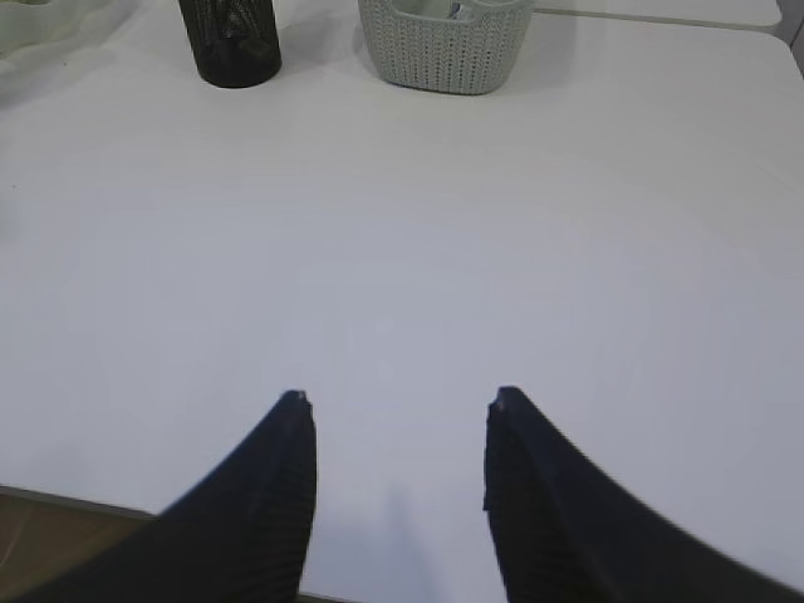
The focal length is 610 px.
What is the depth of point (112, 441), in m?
0.354
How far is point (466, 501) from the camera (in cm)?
33.2
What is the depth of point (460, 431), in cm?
35.7
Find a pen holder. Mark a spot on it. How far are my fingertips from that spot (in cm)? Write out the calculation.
Where the fingertips would meet: at (399, 407), depth ≈ 12.1 cm
Pen holder: at (230, 39), depth ≈ 55.1 cm
Forward = object depth − fingertip depth = 55.1 − 12.1 = 43.0 cm
Right of the fingertips ≈ -15.4 cm
Down from the fingertips ≈ -23.7 cm
Distance = √(forward² + right² + down²) = √(43.0² + (-15.4)² + (-23.7)²) = 51.5 cm
